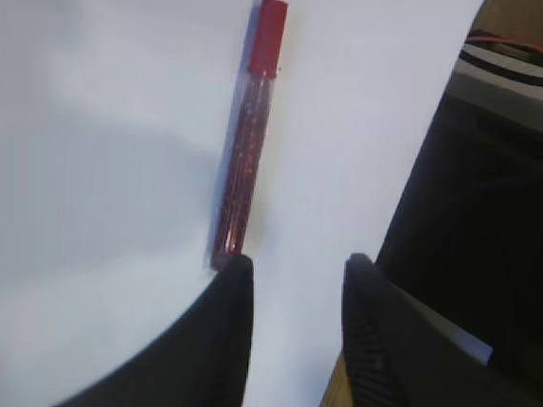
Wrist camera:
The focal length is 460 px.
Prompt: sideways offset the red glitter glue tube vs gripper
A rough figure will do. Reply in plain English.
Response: Roughly 22 millimetres left.

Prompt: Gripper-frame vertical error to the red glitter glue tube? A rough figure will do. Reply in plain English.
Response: Offset is 11 millimetres up.

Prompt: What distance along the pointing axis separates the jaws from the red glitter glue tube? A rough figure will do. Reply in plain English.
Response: About 95 millimetres, forward only.

